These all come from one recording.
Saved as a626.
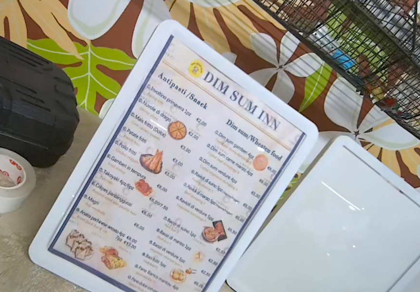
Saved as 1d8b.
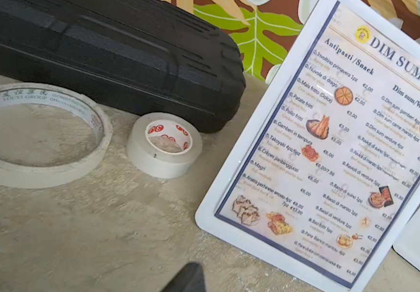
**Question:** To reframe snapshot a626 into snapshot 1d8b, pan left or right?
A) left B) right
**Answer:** A

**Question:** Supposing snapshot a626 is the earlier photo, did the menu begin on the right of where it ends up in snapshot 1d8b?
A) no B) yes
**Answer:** A

